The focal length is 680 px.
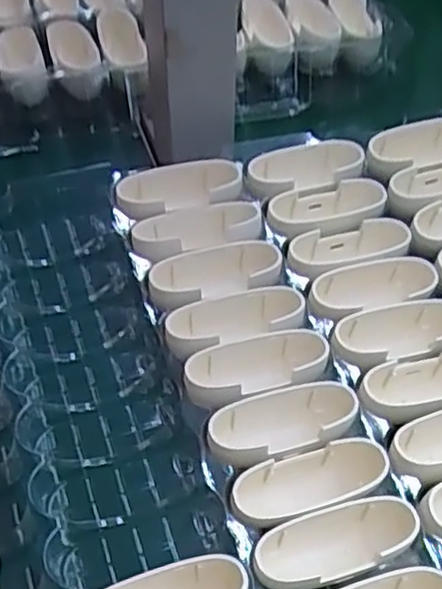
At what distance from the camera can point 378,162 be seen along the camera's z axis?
415mm

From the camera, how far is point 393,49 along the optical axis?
50.1cm

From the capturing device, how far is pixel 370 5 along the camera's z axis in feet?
1.766

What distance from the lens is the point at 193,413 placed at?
0.303 m

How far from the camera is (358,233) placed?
1.275 feet

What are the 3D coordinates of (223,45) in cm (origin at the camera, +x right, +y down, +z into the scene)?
(0.2, -12.8, 39.5)

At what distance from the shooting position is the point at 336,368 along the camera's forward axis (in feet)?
1.046

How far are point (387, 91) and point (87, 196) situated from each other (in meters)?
0.247

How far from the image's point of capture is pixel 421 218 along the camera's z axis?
39.9 centimetres

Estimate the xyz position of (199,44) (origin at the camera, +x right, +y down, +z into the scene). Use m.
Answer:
(-0.011, -0.126, 0.387)

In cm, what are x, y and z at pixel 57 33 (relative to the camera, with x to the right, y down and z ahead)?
(-10.7, -16.7, 49.8)

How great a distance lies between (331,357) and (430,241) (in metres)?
0.101

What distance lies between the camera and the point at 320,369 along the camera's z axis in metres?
0.317

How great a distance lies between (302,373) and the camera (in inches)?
12.36

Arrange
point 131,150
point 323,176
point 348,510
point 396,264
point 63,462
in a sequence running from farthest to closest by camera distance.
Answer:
point 131,150 > point 323,176 > point 396,264 > point 63,462 > point 348,510

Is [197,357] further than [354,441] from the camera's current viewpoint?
Yes

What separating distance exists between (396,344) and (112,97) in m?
0.249

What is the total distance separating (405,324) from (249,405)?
105 millimetres

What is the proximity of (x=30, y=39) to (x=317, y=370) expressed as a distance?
1.041ft

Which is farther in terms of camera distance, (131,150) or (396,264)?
(131,150)

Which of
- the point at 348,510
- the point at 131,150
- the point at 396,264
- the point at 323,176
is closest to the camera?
the point at 348,510

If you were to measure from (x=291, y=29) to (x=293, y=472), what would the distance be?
33.9cm

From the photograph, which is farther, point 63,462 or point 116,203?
point 116,203
